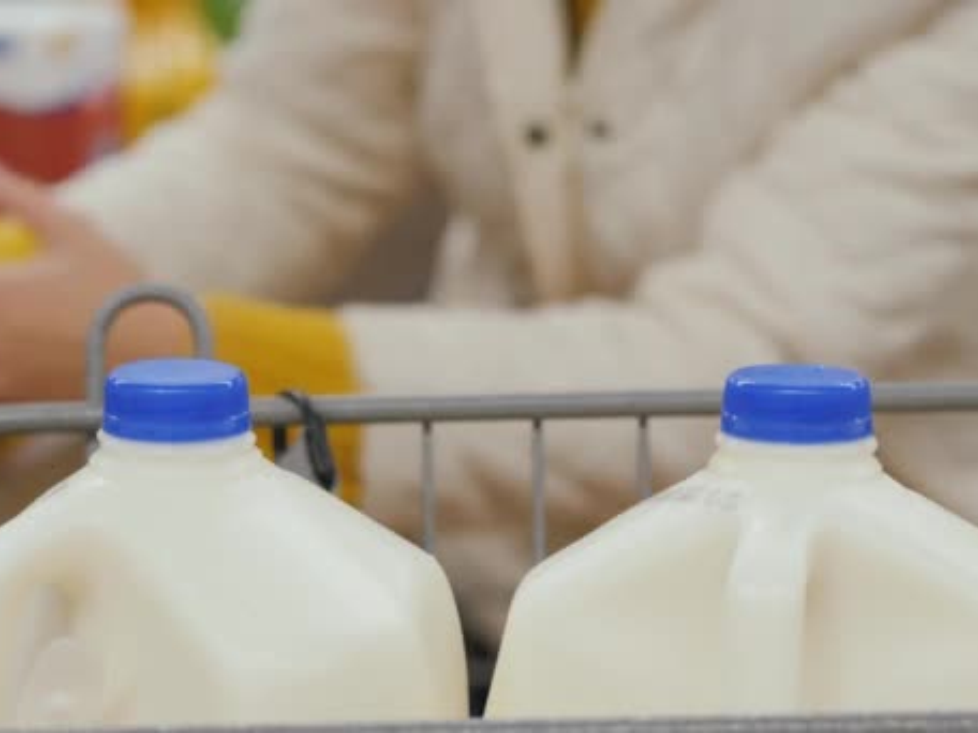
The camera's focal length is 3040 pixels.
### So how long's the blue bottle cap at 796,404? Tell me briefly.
3.9 cm, roughly.

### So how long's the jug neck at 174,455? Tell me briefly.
4.4 cm, roughly.

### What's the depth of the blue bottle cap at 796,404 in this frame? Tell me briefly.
Maybe 79.9 cm.

